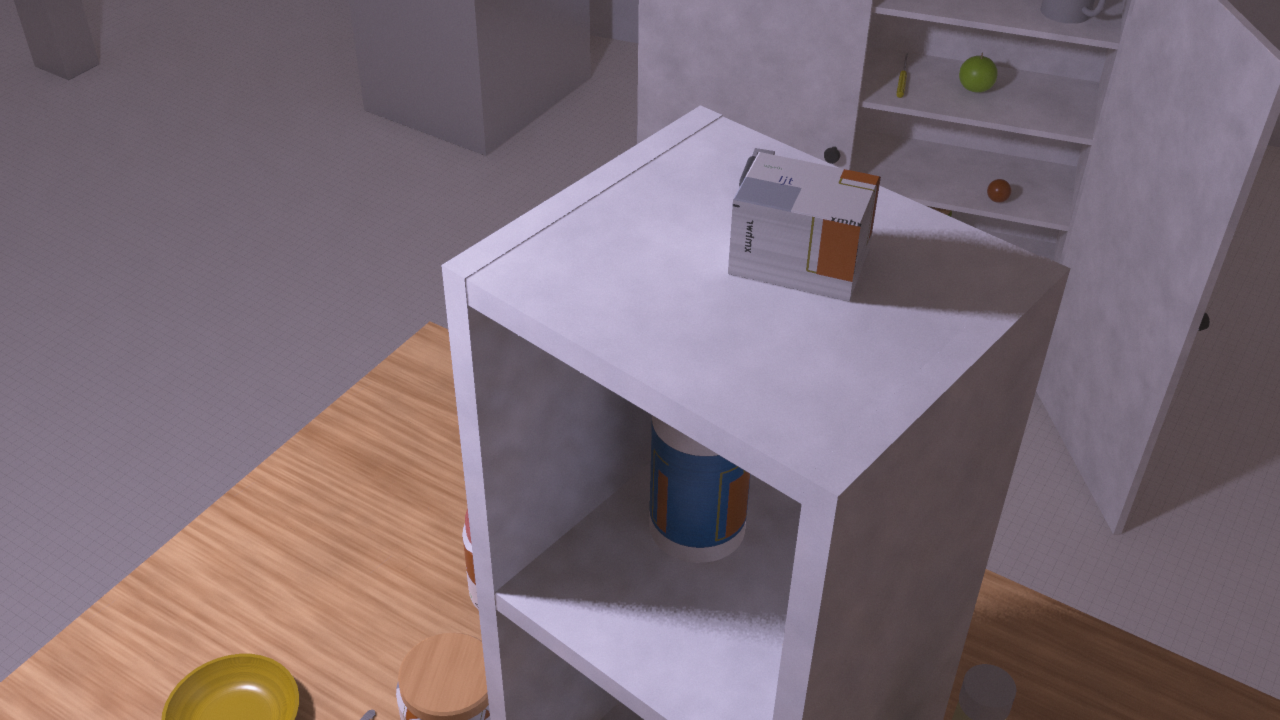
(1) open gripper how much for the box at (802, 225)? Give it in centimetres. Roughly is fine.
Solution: ~7 centimeters
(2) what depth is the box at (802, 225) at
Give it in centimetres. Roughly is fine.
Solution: ~66 centimeters
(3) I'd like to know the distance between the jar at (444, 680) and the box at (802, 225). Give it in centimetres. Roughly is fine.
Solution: ~51 centimeters
